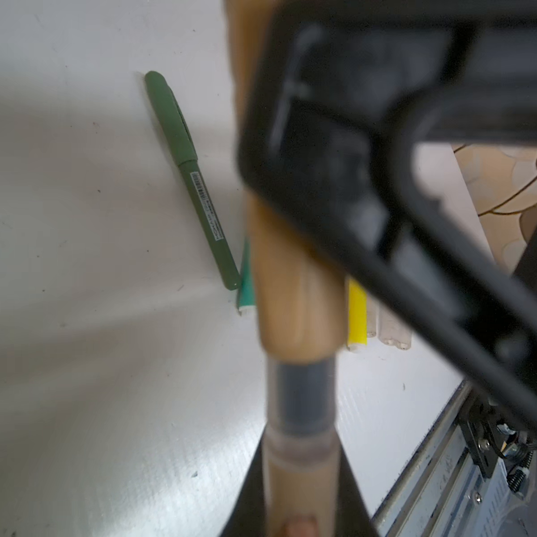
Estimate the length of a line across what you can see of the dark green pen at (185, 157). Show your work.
Actual size ≈ 13.6 cm
Edges: (151, 71), (237, 286)
Apparent size = sqrt((237 - 151)^2 + (286 - 71)^2) = 232 px
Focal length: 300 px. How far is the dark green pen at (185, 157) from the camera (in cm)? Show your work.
Distance = focal length * actual size / apparent size = 300 * 13.6 / 232 = 17.6 cm
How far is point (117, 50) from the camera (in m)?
0.185
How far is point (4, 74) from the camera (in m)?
0.143
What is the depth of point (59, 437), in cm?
12.3
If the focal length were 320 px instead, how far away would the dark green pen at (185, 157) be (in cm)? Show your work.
Distance = focal length * actual size / apparent size = 320 * 13.6 / 232 = 18.8 cm
